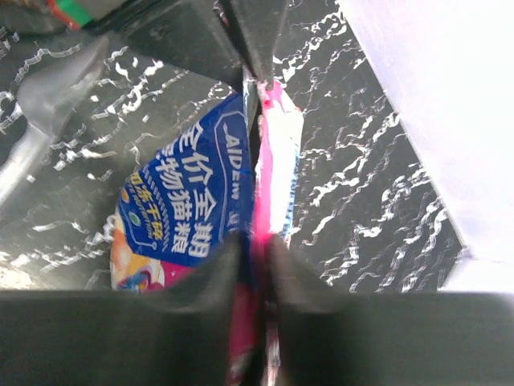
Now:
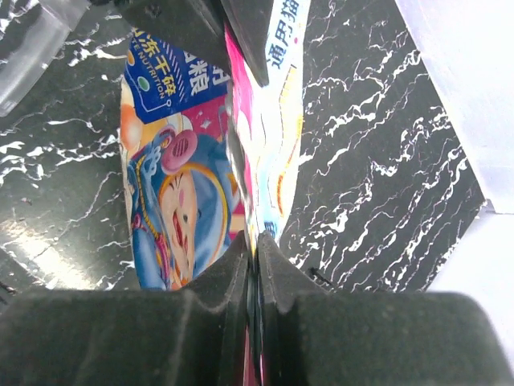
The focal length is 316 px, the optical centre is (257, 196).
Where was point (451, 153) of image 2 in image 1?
[430, 206]
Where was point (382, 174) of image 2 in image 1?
[365, 236]
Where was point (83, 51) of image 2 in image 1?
[68, 152]
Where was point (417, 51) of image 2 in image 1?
[394, 114]
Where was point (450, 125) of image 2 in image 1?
[427, 180]
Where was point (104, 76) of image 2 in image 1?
[89, 175]
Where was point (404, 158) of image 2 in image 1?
[385, 218]
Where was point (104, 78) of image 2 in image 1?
[90, 177]
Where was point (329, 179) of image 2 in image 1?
[315, 248]
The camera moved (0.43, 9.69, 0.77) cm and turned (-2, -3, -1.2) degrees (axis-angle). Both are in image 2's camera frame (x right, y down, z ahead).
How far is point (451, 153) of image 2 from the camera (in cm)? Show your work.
Match in image 1: (430, 206)
Lens distortion: small
Without the rotation = (430, 206) rotated by (2, 3, 1.2) degrees = (452, 199)
Disparity in y = 199 − 153 = 46 px
Pixels from centre = 199 − 196 = 3 px
Depth = (focal length × move down − pixels from centre × move ahead) / disparity = (316 × 9.69 − 3 × 0.77) / 46 = (3062.04 − 2.31) / 46 = 3059.73 / 46 = 66.5 cm
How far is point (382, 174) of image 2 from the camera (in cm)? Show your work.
Match in image 1: (365, 236)
Lens distortion: small
Without the rotation = (365, 236) rotated by (2, 3, 1.2) degrees = (383, 228)
Disparity in y = 228 − 174 = 54 px
Pixels from centre = 228 − 196 = 32 px
Depth = (focal length × move down − pixels from centre × move ahead) / disparity = (316 × 9.69 − 32 × 0.77) / 54 = (3062.04 − 24.64) / 54 = 3037.4 / 54 = 56.2 cm
